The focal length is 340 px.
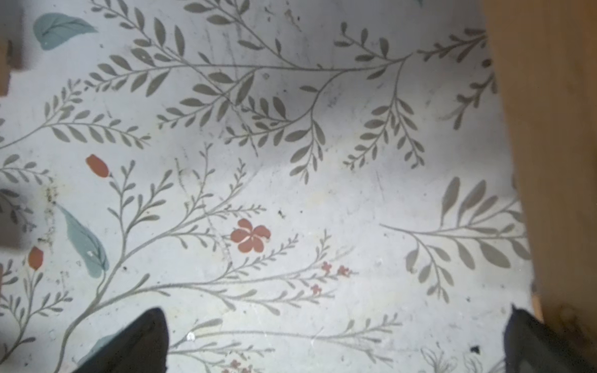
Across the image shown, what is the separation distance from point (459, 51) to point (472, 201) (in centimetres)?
5.1

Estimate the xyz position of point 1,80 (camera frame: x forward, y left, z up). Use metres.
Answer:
(0.126, 0.100, 0.035)

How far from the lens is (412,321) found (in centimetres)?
14.2

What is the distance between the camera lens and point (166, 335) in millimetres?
108

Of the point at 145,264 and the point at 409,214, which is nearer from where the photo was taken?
the point at 409,214

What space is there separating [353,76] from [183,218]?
0.085m

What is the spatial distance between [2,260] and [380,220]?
0.160m

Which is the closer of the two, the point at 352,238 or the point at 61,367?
the point at 352,238

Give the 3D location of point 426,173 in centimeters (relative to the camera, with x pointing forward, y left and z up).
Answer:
(12.1, -4.8, 0.5)

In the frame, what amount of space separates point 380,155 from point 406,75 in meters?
0.028

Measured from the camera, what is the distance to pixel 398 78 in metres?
0.113

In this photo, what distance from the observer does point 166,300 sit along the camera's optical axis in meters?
0.159

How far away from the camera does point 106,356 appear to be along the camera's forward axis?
3.44 inches

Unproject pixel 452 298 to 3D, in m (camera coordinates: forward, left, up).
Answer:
(0.135, -0.062, -0.041)

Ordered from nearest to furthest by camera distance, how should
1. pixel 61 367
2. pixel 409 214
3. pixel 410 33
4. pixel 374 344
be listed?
pixel 410 33 < pixel 409 214 < pixel 374 344 < pixel 61 367

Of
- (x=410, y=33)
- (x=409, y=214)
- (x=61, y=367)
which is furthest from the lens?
(x=61, y=367)

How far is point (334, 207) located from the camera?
5.20 inches

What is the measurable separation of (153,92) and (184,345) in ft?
0.332

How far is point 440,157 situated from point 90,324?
0.530 ft

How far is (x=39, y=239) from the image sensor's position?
16.0 centimetres

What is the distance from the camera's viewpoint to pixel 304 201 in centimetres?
13.4

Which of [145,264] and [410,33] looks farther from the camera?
[145,264]

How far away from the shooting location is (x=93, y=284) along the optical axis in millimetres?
162
